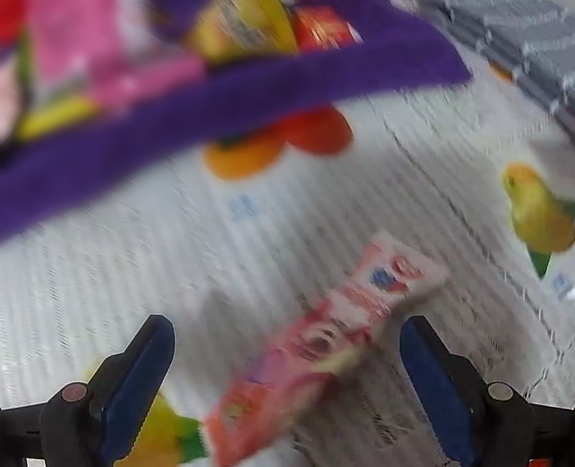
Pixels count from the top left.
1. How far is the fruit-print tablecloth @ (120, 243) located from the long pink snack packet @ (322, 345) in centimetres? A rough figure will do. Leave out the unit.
11
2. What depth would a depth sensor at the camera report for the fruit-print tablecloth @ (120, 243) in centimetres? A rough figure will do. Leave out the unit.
16
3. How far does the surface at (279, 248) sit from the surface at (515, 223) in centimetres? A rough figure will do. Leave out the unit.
13
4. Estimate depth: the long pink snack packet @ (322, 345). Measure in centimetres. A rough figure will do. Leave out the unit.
12
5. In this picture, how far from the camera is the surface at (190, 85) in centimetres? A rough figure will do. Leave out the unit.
17
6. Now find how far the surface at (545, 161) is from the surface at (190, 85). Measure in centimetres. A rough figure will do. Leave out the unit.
23
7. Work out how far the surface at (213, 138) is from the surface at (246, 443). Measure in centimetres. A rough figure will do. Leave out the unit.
15
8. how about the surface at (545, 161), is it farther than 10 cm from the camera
Yes.
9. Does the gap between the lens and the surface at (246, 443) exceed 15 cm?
No.
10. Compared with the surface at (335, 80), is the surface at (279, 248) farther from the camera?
No.
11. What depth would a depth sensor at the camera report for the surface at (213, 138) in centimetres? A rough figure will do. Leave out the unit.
18
